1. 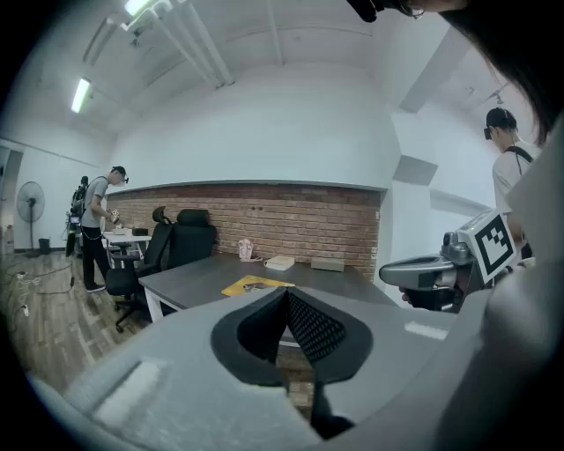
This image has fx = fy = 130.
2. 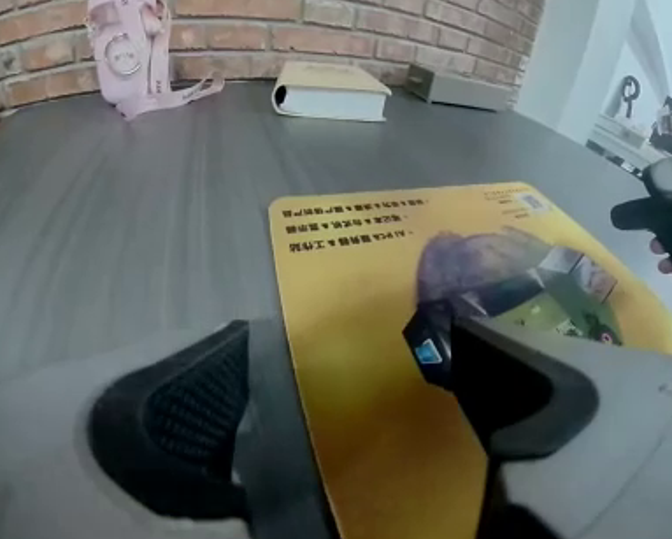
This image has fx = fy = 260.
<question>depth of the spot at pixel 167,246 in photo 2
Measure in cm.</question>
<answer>About 14.8 cm</answer>
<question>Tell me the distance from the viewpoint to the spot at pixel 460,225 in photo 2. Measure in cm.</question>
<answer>About 19.2 cm</answer>
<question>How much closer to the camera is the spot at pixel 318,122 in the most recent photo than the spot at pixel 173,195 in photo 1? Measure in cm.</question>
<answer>104.6 cm</answer>
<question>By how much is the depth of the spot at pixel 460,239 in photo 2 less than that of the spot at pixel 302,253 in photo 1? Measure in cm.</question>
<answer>93.3 cm</answer>
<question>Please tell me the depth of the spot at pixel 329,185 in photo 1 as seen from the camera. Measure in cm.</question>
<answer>About 102.9 cm</answer>
